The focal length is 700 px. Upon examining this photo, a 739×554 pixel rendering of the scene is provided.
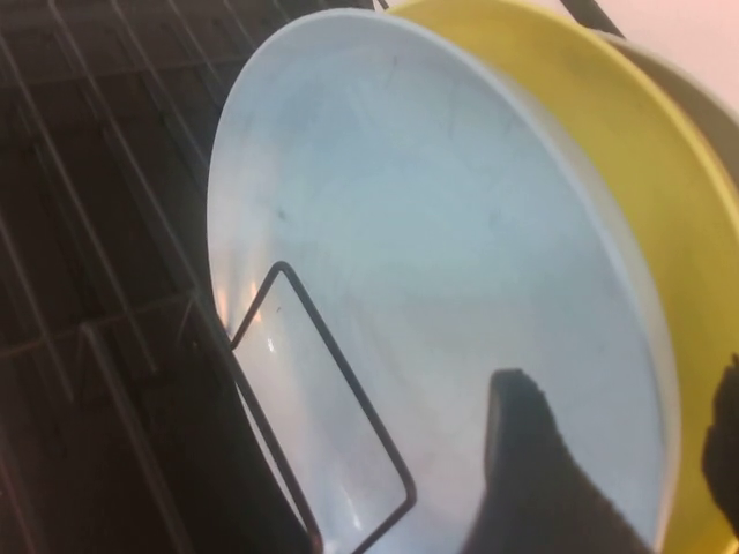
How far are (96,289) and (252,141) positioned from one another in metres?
0.10

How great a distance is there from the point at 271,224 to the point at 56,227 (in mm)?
108

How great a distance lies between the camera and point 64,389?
0.849 feet

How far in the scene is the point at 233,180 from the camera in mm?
237

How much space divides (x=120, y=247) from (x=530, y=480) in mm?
250

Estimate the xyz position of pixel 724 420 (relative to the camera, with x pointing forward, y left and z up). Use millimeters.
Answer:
(116, -60, -22)

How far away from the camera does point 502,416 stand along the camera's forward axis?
0.10m

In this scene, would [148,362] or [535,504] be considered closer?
[535,504]

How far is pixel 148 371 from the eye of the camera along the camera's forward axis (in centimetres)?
27.1

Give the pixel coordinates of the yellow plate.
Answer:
[624, 149]

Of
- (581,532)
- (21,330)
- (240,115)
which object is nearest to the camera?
(581,532)

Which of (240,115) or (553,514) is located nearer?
(553,514)

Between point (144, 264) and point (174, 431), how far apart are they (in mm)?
74

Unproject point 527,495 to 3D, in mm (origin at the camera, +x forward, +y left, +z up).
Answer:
(76, -18, -23)

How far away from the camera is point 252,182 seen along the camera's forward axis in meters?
0.23

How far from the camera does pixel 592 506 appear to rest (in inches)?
2.90

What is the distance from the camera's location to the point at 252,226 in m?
0.25

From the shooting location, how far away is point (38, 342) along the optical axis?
0.26 m
